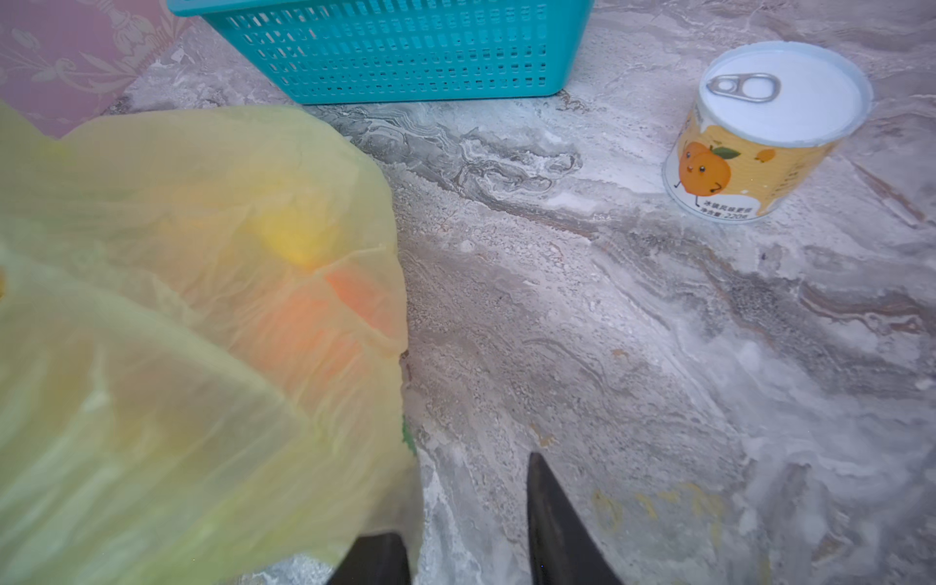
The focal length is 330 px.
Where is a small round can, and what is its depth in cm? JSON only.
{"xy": [785, 96], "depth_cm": 17.3}
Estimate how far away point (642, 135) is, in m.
0.26
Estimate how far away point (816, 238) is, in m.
0.20
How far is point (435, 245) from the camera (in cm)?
24.6
